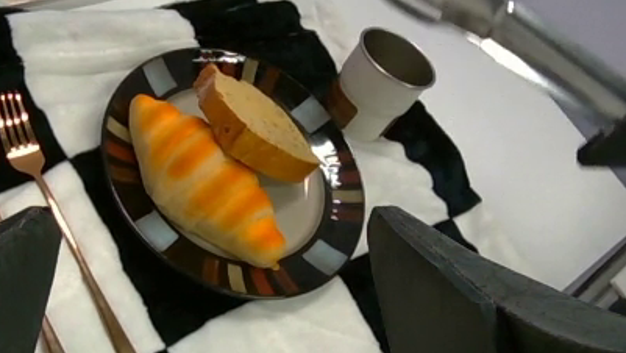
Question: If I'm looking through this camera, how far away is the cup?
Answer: I'd say 51.3cm.

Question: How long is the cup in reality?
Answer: About 10.0cm, I think.

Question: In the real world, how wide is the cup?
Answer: Probably around 7.0cm.

